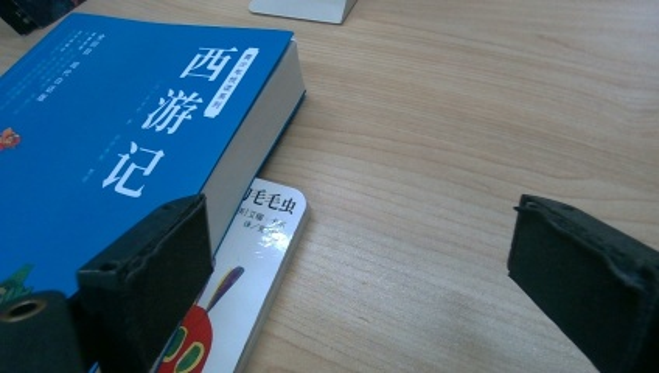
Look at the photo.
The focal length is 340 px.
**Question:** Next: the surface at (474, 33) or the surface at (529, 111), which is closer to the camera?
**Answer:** surface at (529, 111)

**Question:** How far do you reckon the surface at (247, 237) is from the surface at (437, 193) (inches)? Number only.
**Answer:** 3.6

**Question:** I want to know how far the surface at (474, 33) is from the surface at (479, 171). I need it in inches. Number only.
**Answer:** 4.0

